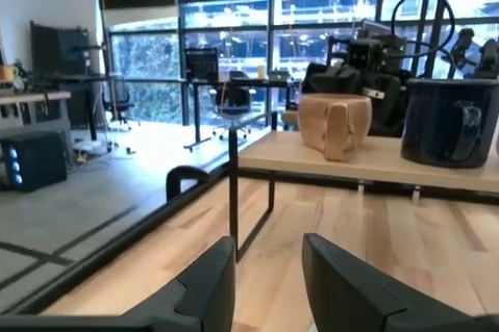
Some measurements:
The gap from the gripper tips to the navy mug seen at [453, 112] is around 33 centimetres.
